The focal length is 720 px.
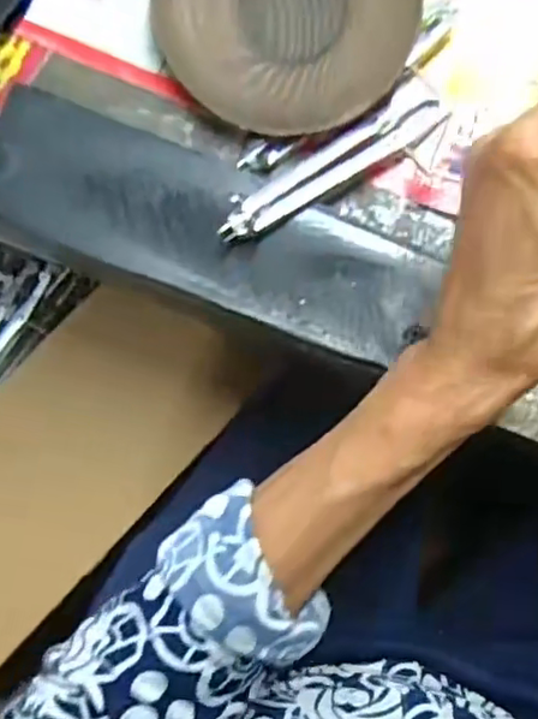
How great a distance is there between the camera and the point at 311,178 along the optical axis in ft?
1.05

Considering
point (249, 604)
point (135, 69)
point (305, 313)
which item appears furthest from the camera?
point (135, 69)

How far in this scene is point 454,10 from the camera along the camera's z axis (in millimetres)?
347

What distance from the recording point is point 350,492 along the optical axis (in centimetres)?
23.2

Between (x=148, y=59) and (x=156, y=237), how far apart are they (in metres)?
0.09

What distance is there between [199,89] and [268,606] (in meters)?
0.23

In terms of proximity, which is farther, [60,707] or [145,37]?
[145,37]

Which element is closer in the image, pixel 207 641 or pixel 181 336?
pixel 207 641

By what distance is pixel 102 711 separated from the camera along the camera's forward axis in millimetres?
230

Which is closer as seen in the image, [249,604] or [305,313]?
[249,604]

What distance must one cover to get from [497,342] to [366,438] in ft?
0.17

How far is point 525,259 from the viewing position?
207 millimetres

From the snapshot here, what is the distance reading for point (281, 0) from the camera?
336 mm

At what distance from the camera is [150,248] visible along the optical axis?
314 mm

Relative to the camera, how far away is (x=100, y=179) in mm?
322

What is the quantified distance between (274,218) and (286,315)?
0.04 meters

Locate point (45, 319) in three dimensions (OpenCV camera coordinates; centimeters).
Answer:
(-16.2, -2.8, 55.0)

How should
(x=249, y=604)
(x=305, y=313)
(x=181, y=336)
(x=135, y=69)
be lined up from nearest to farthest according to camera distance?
(x=249, y=604) < (x=305, y=313) < (x=135, y=69) < (x=181, y=336)

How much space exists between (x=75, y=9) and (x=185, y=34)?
0.181 ft

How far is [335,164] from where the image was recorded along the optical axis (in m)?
0.32

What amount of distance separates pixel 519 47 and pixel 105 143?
0.655ft

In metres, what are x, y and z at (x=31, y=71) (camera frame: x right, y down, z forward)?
(-0.104, -0.127, 0.342)

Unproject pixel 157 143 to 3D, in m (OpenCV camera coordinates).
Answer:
(-0.048, -0.094, 0.330)
